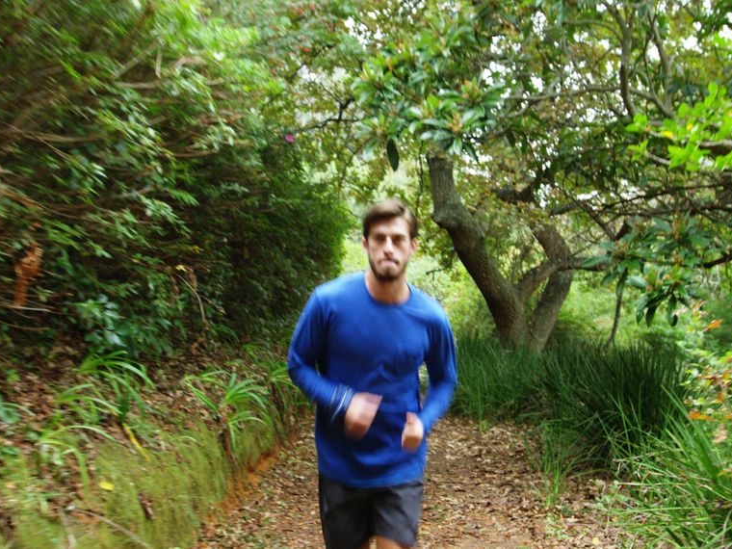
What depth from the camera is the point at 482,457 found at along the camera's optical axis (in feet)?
23.3

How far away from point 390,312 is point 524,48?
430 cm

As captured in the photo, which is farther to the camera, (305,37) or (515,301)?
(515,301)

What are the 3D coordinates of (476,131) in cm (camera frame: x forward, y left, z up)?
(524, -86, 111)

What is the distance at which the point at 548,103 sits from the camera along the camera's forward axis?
6.68 m

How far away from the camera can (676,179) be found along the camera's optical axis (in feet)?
21.7

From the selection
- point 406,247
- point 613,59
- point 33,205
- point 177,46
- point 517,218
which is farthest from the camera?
point 517,218

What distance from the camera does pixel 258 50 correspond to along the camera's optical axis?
741 cm

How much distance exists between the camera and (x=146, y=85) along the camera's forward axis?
4.11 meters

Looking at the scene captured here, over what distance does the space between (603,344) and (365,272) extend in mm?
6241

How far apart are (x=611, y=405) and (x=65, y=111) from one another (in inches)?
185

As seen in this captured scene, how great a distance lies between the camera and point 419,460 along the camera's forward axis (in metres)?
2.84

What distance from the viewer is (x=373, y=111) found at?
5872 mm

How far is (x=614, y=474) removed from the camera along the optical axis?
18.2ft

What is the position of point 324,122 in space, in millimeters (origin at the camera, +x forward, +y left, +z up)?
(9376, 574, 2093)

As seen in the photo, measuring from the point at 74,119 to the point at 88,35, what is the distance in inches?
19.5

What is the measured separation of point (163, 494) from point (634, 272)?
332cm

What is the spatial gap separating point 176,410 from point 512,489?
306 centimetres

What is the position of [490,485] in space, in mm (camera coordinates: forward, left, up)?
(6277, -1164, -1970)

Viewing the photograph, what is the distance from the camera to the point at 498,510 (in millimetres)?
5677

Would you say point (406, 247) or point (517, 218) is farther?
point (517, 218)

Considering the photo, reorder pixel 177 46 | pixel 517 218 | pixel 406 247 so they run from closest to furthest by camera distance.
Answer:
pixel 406 247
pixel 177 46
pixel 517 218

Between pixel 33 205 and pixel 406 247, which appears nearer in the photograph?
pixel 406 247
